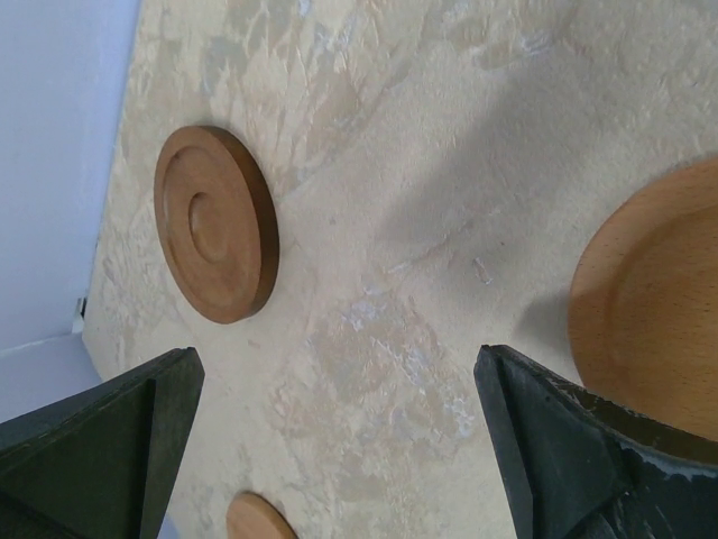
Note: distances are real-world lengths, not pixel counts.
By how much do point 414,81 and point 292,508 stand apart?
0.250 metres

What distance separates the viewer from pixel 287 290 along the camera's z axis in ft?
0.802

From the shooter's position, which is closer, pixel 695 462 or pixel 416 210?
pixel 695 462

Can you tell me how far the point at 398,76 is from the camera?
171 millimetres

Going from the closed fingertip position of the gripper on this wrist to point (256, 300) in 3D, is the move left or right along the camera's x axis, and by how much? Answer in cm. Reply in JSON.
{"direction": "left", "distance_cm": 4.7}

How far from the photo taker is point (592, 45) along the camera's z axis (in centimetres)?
12.7

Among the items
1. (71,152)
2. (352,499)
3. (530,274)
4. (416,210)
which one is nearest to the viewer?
(530,274)

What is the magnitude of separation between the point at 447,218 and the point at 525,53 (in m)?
0.057

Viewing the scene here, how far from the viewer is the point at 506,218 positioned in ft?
0.509

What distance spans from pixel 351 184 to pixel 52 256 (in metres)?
0.379

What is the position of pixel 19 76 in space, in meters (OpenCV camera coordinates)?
(-0.217, -0.123, 0.310)

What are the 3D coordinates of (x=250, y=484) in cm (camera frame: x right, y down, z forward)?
(-7.2, 14.4, 32.1)

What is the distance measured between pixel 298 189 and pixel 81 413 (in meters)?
0.148

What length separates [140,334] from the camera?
39.5 cm

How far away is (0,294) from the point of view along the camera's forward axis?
0.449m

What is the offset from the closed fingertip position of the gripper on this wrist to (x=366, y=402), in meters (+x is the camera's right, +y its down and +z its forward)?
(0.009, 0.035, 0.074)

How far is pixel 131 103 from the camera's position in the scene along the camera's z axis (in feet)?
1.033

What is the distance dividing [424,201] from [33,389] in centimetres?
51.3

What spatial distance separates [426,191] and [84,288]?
46.4 cm

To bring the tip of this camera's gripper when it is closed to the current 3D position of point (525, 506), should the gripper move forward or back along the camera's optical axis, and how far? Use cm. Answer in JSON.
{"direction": "back", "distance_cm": 4.0}

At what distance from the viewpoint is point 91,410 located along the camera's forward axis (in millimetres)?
91

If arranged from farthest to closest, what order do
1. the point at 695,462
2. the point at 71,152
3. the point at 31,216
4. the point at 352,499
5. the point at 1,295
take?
the point at 1,295
the point at 31,216
the point at 71,152
the point at 352,499
the point at 695,462

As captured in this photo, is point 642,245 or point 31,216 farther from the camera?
point 31,216

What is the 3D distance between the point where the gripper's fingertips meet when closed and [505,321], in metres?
0.058

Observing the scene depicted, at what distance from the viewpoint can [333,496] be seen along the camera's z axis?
0.844 feet

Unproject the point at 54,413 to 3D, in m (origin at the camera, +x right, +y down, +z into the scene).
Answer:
(-0.057, 0.027, 0.090)

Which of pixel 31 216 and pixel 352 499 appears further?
pixel 31 216
